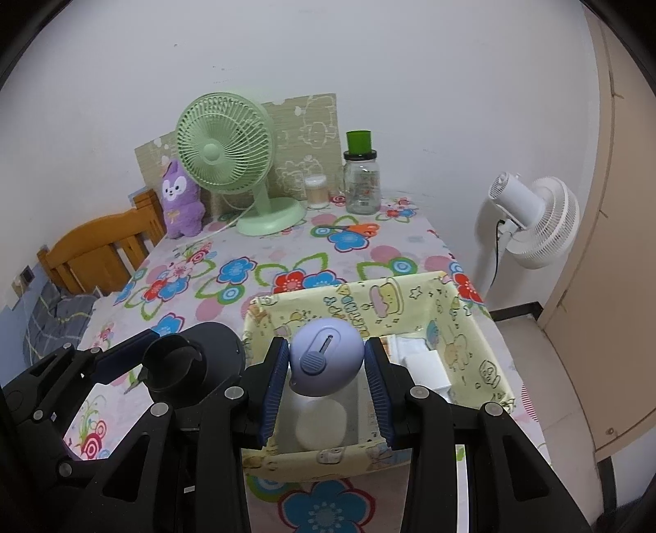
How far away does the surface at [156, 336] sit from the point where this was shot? Approx. 13.7 centimetres
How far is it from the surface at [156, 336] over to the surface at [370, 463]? Approx. 15.5 centimetres
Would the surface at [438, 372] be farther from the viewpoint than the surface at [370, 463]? Yes
